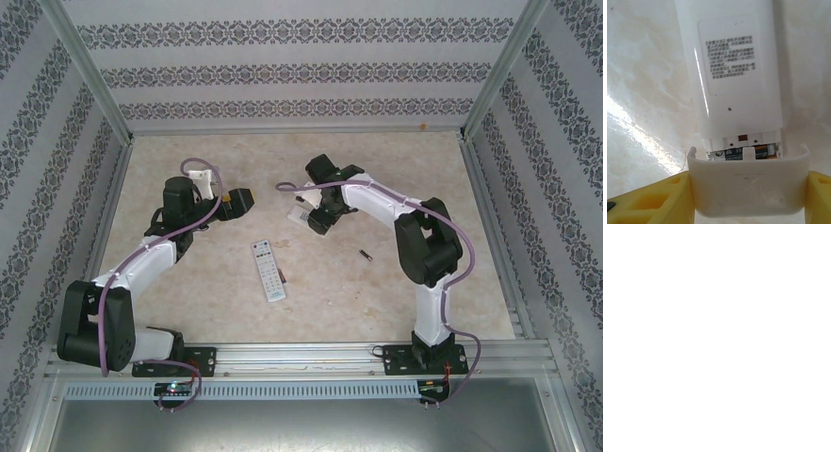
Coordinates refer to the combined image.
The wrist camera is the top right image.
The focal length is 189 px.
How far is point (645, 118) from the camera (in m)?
0.126
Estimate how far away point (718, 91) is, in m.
0.109
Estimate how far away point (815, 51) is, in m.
0.126
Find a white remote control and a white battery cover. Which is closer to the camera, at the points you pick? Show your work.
White remote control: pixel (738, 66), depth ≈ 10.7 cm
White battery cover: pixel (749, 186), depth ≈ 8.3 cm
Comparison: 8.3 < 10.7
Closer: white battery cover
